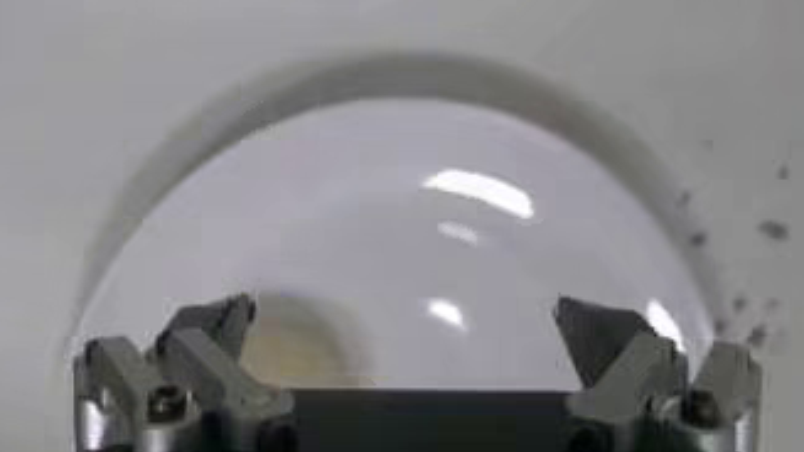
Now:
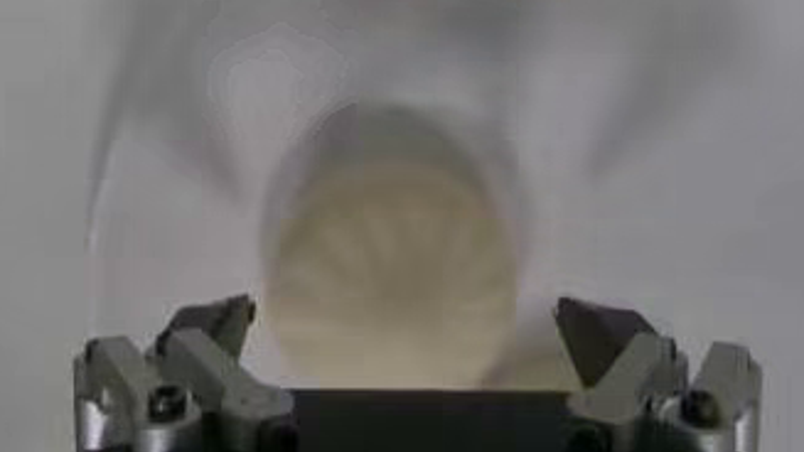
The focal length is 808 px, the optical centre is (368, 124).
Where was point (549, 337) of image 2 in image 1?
out of view
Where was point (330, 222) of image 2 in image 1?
hidden
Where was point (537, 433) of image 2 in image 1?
on the gripper
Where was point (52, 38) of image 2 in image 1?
[55, 227]
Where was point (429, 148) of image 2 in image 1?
[305, 322]
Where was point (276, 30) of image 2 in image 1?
[206, 241]
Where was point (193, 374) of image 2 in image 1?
on the gripper
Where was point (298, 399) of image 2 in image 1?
on the gripper
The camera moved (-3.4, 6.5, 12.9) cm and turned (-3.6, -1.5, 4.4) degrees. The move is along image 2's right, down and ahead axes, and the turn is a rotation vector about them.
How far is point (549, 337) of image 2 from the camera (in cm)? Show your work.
Match in image 1: out of view, so can't triangulate
Depth ≈ 27.5 cm
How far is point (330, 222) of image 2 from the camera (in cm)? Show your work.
Match in image 1: hidden, so can't triangulate
Depth ≈ 23.2 cm
